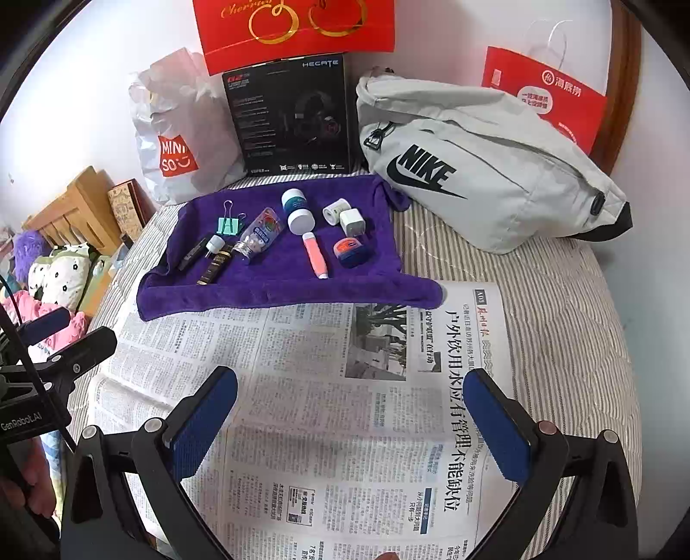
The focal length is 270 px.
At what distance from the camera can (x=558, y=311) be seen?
0.276m

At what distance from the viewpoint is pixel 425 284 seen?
273 mm

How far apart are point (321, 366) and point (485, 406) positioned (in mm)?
196

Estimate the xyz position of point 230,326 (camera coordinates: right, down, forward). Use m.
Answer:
(-0.143, 0.040, 0.292)

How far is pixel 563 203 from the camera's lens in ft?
0.728

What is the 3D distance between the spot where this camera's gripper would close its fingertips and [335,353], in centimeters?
14.2

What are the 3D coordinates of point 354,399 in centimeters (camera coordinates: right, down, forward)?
(0.4, 10.1, 23.8)

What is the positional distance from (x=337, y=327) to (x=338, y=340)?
0.016 metres

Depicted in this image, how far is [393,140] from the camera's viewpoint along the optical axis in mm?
359

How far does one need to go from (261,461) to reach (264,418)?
4.4cm

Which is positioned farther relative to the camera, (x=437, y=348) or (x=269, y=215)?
(x=269, y=215)

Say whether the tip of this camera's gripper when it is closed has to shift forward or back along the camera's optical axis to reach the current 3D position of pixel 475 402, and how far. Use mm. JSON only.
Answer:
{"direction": "back", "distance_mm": 37}

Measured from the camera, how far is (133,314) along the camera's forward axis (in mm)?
305

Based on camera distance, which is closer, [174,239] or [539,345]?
[539,345]

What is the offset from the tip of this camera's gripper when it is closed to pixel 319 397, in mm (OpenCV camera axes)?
(-31, 64, 112)

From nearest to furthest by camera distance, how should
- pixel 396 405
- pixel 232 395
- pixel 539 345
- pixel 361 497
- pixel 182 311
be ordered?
pixel 232 395 → pixel 361 497 → pixel 396 405 → pixel 539 345 → pixel 182 311

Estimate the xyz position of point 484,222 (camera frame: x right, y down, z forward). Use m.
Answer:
(0.172, -0.091, 0.301)

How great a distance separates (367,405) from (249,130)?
1.567 ft

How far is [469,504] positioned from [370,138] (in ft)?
1.673

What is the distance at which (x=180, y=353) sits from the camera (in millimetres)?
273

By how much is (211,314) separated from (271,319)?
0.286 ft

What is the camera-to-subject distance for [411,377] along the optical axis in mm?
248

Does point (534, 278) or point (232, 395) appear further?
point (534, 278)

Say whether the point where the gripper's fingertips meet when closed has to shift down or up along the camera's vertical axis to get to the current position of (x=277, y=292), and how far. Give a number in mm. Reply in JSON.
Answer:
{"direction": "up", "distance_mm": 37}

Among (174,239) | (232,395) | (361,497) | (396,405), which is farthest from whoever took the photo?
(174,239)

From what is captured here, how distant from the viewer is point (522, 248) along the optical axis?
0.342 m

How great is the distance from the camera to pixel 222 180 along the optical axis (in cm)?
45.1
